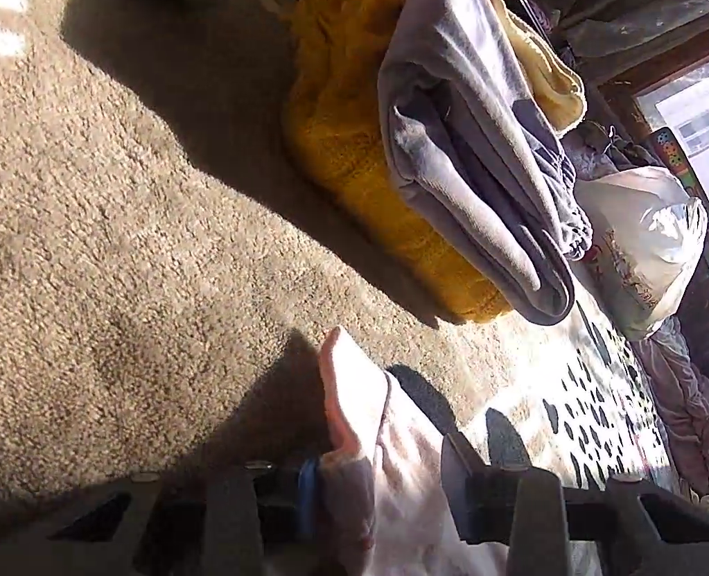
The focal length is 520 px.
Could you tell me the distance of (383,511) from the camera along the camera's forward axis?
0.521 feet

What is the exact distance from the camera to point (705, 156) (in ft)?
4.860

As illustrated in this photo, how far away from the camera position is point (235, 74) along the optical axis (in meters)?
0.214

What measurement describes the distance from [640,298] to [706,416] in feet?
1.576

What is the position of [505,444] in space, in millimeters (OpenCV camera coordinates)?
(83, 86, 267)

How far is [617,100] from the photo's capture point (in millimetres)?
1577

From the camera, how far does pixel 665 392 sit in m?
1.111

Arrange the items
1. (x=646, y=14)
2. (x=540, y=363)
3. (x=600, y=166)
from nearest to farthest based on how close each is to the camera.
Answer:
(x=540, y=363) < (x=600, y=166) < (x=646, y=14)

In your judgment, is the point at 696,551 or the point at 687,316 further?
the point at 687,316

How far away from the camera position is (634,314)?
965mm

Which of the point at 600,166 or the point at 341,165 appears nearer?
the point at 341,165

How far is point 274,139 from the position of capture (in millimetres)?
214

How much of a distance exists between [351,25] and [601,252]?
0.922 m

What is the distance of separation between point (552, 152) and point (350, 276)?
0.197m

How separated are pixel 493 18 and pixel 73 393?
0.312 metres

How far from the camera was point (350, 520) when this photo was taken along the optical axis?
0.408ft

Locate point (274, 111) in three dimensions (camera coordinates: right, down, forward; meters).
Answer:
(-0.037, -0.081, 0.226)
